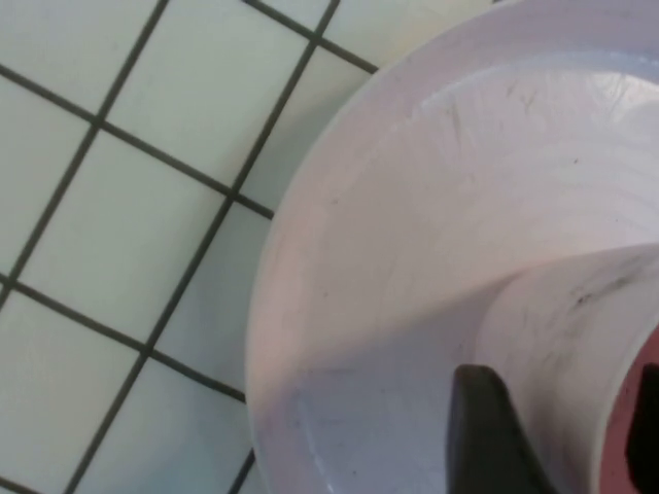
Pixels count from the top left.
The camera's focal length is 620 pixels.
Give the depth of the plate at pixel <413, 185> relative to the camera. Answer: It's 7.7 inches away.
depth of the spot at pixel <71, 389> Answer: Depth: 8.0 inches.
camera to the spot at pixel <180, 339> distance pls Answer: Roughly 8.2 inches from the viewpoint.
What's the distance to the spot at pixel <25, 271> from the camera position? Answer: About 8.0 inches.
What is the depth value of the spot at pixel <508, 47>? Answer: The camera is 7.6 inches from the spot at pixel <508, 47>.
